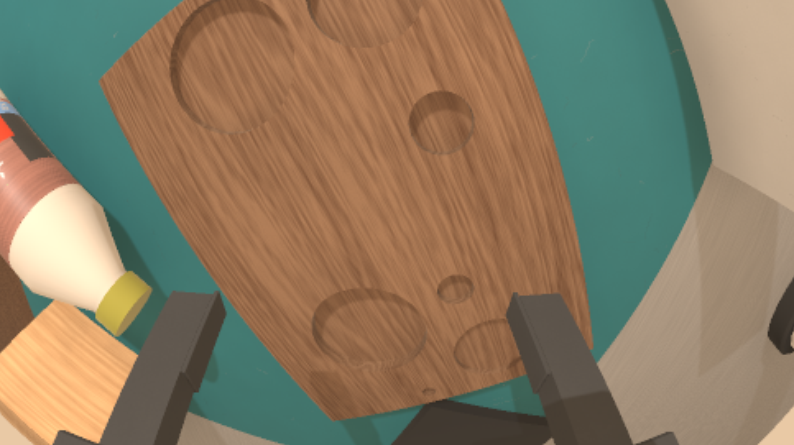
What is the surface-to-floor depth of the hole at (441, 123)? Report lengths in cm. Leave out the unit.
0.5
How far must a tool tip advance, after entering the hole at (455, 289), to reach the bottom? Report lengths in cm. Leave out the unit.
0.4
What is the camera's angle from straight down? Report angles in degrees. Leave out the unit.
26
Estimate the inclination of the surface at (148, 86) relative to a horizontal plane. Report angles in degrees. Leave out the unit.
0
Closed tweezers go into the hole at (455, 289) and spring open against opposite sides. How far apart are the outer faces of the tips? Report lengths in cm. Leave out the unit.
1.5
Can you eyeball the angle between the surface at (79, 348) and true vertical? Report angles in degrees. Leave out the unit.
0
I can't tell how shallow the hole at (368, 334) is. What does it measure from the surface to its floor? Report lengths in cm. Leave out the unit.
0.7
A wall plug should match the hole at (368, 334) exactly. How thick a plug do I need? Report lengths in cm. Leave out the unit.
5.1
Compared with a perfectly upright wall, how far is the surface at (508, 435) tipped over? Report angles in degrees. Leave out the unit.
90
